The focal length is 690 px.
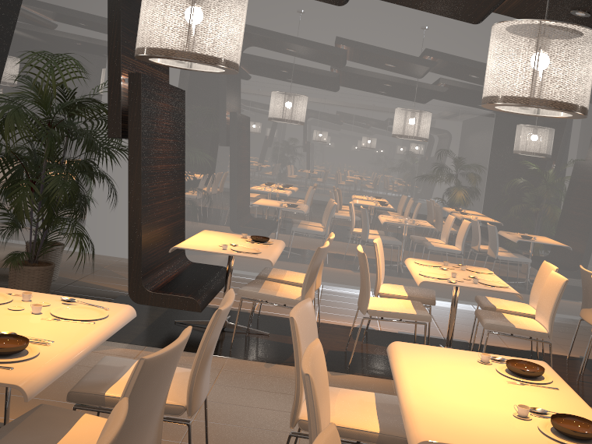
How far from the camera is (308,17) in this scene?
25.6ft

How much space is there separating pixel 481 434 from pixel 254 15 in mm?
6433

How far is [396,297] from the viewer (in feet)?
19.3

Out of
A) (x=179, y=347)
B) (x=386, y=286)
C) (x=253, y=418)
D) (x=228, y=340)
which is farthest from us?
(x=386, y=286)

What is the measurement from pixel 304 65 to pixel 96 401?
5595 millimetres

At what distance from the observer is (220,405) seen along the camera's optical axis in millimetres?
4247

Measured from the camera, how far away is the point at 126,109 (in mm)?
5161

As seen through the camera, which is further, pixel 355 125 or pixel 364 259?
pixel 355 125

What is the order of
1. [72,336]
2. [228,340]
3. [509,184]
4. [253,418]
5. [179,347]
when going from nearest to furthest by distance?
[179,347]
[72,336]
[253,418]
[228,340]
[509,184]

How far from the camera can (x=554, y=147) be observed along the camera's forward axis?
776cm

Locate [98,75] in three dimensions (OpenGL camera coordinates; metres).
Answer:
(-2.29, 1.71, -8.02)

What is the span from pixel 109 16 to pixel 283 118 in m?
3.21

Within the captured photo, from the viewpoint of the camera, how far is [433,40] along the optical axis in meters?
7.73

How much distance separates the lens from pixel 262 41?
7860 millimetres

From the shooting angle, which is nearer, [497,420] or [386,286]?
[497,420]

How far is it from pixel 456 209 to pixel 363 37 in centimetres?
226

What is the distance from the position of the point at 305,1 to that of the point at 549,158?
336 cm

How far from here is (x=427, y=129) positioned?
7.84m

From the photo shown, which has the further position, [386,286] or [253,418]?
[386,286]

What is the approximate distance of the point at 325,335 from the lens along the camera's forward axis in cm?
609

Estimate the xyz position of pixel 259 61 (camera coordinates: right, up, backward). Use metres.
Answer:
(-0.42, 1.86, -7.88)

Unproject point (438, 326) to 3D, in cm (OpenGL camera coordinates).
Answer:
(143, -105, -694)

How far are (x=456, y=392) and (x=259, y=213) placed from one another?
5514 mm
